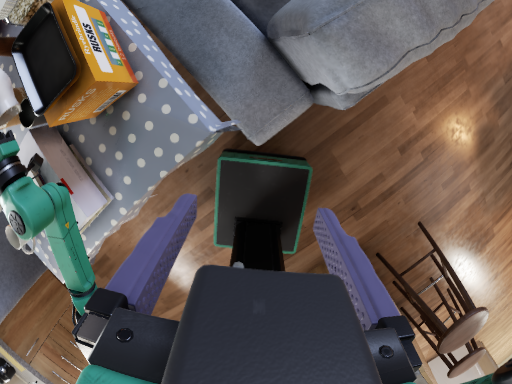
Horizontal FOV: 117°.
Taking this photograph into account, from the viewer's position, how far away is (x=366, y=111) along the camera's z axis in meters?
1.151

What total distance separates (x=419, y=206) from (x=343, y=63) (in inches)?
52.56

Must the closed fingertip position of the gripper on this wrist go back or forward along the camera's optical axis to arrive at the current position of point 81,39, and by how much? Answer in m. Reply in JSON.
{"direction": "forward", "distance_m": 0.106}

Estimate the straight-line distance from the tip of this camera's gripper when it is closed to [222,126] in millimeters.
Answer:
385

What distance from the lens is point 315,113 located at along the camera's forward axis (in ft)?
3.820

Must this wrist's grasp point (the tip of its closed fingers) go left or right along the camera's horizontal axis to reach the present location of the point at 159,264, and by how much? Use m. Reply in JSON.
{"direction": "left", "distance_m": 0.041}

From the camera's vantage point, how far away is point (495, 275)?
162.1 cm

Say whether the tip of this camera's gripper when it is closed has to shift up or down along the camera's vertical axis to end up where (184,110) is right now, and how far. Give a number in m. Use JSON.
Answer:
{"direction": "up", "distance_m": 0.171}

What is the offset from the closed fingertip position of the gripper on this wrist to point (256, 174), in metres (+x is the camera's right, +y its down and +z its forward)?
(0.002, -0.086, 0.861)

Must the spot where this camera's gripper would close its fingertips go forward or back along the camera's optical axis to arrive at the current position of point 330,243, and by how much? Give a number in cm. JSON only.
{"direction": "back", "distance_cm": 3.7}

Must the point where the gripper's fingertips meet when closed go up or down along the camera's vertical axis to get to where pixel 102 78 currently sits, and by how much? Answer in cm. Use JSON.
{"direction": "up", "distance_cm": 19.0}

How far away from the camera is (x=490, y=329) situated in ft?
6.682

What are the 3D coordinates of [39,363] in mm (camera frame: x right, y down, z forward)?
(-1392, 1102, 896)

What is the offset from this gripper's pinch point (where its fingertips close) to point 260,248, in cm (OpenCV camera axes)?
(1.6, 19.5, 73.9)

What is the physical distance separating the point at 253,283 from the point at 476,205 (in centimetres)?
207.7

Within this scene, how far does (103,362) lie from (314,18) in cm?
48.1

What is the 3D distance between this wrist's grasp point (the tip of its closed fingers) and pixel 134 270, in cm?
9.7

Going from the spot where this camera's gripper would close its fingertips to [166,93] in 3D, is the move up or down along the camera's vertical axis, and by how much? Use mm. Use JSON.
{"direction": "up", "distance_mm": 205}

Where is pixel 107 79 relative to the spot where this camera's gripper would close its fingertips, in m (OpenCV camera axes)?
(-0.237, -0.193, 0.155)

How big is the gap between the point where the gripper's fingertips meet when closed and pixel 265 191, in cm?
88.8
